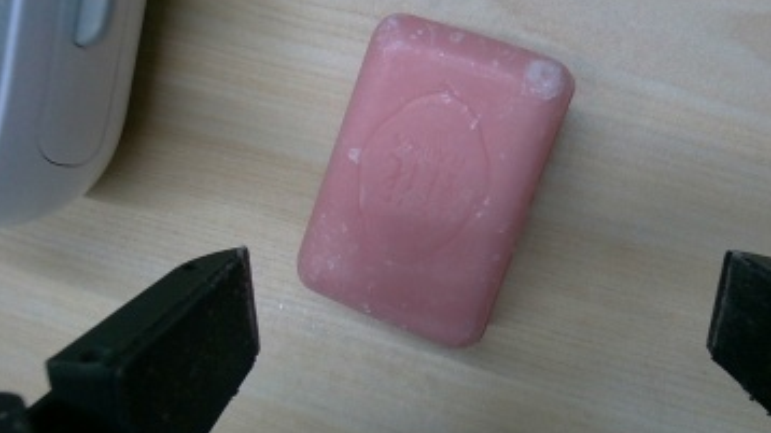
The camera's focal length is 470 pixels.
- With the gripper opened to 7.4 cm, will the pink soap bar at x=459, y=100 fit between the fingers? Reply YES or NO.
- YES
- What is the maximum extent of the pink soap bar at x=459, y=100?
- Best guess, 7.5 cm.
